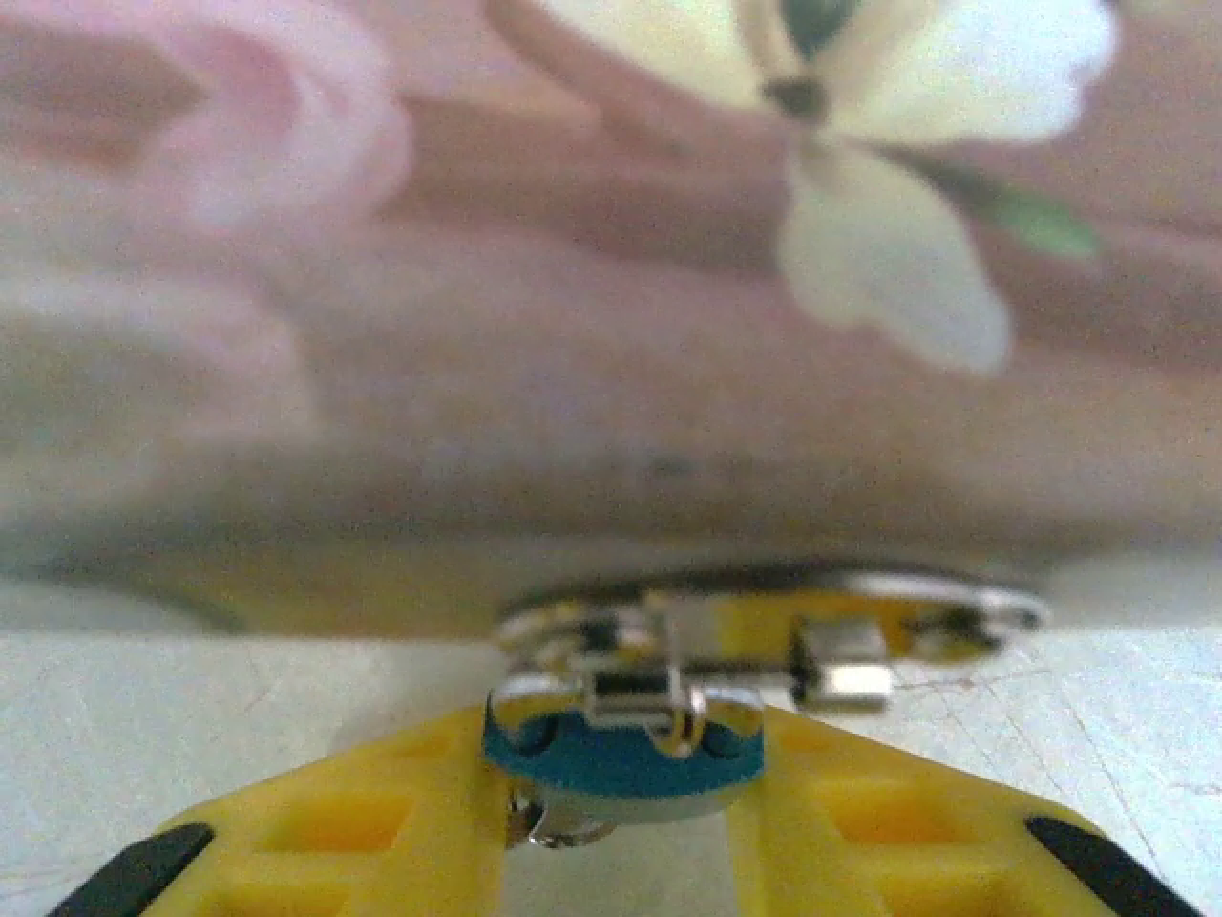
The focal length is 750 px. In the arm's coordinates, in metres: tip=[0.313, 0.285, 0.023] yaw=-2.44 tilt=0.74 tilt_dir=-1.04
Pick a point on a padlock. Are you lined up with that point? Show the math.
Padlock: at (625, 759)
Where the gripper would land if it went straight down: (614, 744)
Gap right in the picture ≈ -0.002 m
Gap up in the picture ≈ 0.001 m
Picture right, in the arm's axes = (cos(yaw), sin(yaw)) = (cos(-2.44), sin(-2.44)) = (-0.764, -0.645)
Picture up, in the arm's axes = (-sin(yaw), cos(yaw)) = (0.645, -0.764)
Move = gap right × picture right + gap up × picture up = -0.002 × (-0.764, -0.645) + 0.001 × (0.645, -0.764) = (0.002, 0.001) m
Goal = tip + move = (0.313, 0.285) + (0.002, 0.001) = (0.315, 0.286) m
Length of the move = √(0.002² + 0.001²) = 0.002 m
Lined up (within 0.02 m)? 0.002 < 0.02, so yes
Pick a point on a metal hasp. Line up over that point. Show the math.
Metal hasp: at (841, 640)
Where the gripper would land if it went straight down: (614, 744)
Gap right in the picture ≈ 0.008 m
Gap up in the picture ≈ 0.011 m
Picture right, in the arm's axes = (cos(yaw), sin(yaw)) = (cos(-2.44), sin(-2.44)) = (-0.764, -0.645)
Picture up, in the arm's axes = (-sin(yaw), cos(yaw)) = (0.645, -0.764)
Move = gap right × picture right + gap up × picture up = 0.008 × (-0.764, -0.645) + 0.011 × (0.645, -0.764) = (0.001, -0.014) m
Goal = tip + move = (0.313, 0.285) + (0.001, -0.014) = (0.314, 0.271) m
Length of the move = √(0.001² + (-0.014)²) = 0.014 m
Lined up before the move (within 0.02 m)? 0.014 < 0.02, so yes
